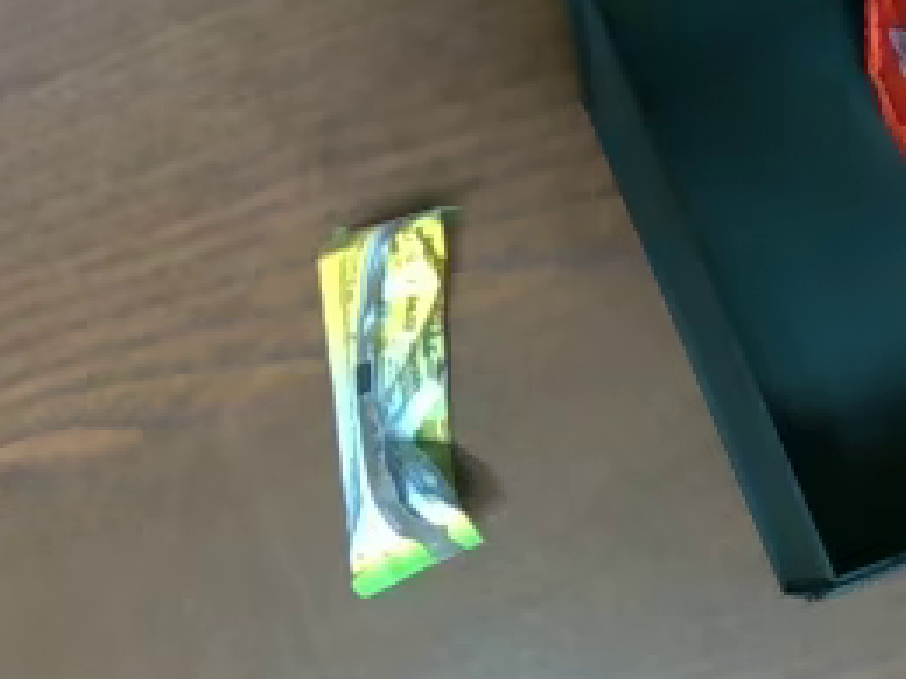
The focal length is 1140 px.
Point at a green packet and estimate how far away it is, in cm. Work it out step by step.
Position in the image: (383, 267)
Opposite edges: (381, 227), (418, 571)
Apparent size = √((418 − 381)² + (571 − 227)²) = 346 px
True size ≈ 11.2 cm
Distance = focal length × true size ÷ apparent size = 1140 × 11.2 ÷ 346 = 36.9 cm
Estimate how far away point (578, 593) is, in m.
0.377
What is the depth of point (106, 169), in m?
0.415
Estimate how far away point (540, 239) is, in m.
0.388
